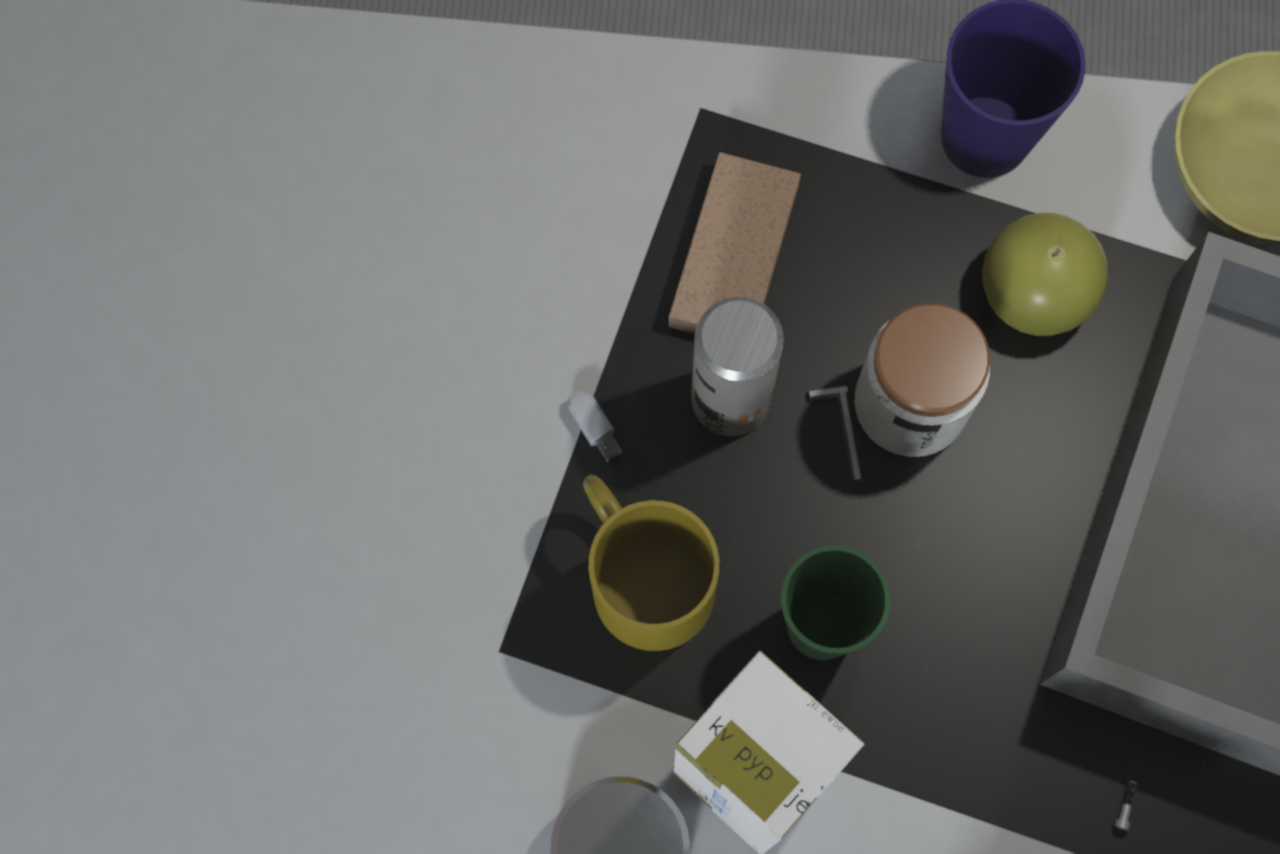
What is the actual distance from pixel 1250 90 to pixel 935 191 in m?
0.227

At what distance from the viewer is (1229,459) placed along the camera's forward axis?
1.200 m

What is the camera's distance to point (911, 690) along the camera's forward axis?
116.5 cm

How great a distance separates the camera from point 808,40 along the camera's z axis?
226.8 cm

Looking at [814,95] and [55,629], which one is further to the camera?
[814,95]

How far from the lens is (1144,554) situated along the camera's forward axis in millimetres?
1184

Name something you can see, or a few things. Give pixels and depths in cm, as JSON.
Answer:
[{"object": "cup", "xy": [1007, 82], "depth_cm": 124.9}]

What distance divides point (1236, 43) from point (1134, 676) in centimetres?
139.9

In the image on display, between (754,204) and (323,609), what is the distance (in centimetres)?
39.3

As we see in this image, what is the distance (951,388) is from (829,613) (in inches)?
6.75

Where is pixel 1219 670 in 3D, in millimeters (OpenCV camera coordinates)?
(370, 155, 1163)

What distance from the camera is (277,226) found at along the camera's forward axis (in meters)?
1.255

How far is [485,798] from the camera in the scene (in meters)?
1.150

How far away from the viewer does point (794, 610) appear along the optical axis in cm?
117.3

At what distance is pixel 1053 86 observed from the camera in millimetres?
1207

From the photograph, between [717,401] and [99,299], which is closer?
[717,401]

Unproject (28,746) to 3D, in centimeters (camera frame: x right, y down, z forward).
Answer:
(-39.0, 20.4, 116.2)

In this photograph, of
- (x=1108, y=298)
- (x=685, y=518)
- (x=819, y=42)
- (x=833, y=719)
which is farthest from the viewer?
(x=819, y=42)
